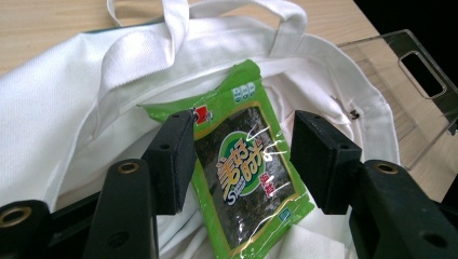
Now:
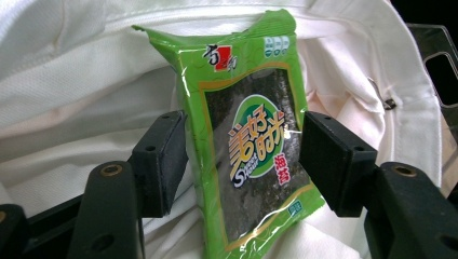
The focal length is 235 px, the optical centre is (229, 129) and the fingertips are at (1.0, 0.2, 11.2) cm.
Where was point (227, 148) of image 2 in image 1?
[217, 177]
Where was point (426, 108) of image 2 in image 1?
[381, 114]
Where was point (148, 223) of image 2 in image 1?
[168, 243]
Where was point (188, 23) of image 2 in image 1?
[175, 89]
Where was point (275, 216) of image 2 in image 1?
[268, 223]
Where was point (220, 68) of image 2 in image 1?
[201, 122]
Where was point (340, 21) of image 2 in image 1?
[298, 56]
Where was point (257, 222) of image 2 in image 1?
[252, 230]
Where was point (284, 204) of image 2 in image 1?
[274, 212]
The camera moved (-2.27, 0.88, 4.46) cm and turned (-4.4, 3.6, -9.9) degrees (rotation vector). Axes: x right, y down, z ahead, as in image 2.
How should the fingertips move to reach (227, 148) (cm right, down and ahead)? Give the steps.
Same point in image 1: (217, 177)
Lens distortion: small
With the camera's turn undone = (217, 177) rotated by (4.4, -3.6, 9.9) degrees = (196, 155)
Parallax in x = 196 - 227 = -31 px
Pixels from centre = 196 - 229 = -33 px
Depth = (focal length * move right - pixels from centre * move ahead) / parallax = (235 * (-2.27) - (-33) * 4.46) / (-31) = (-533.45 - (-147.18)) / (-31) = -386.27 / (-31) = 12.5 cm
Right of the camera = (x - centre x) * depth / focal length = (227 - 229) * 12.5 / 235 = -0.1 cm
Down from the camera = (y - centre y) * depth / focal length = (148 - 129) * 12.5 / 235 = 1.0 cm
Offset = (right, down, depth) - fingertips = (-0.1, 1.0, 12.5) - (1.0, 0.2, 11.2) = (-1.1, 0.8, 1.3) cm
Is that point where the fingertips would close? maybe
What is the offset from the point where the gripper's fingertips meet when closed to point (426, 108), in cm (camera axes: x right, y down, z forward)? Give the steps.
Same point in image 1: (381, 114)
Lens distortion: small
With the camera's turn undone = (381, 114) rotated by (4.4, -3.6, 9.9) degrees = (363, 121)
Parallax in x = 363 - 426 = -63 px
Pixels from centre = 363 - 229 = 134 px
Depth = (focal length * move right - pixels from centre * move ahead) / parallax = (235 * (-2.27) - 134 * 4.46) / (-63) = (-533.45 - 597.64) / (-63) = -1131.09 / (-63) = 18.0 cm
Right of the camera ≈ 15.3 cm
Down from the camera ≈ -1.6 cm
Offset = (right, down, depth) - fingertips = (15.3, -1.6, 18.0) - (1.0, 0.2, 11.2) = (14.3, -1.8, 6.8) cm
Is that point where the fingertips would close? no
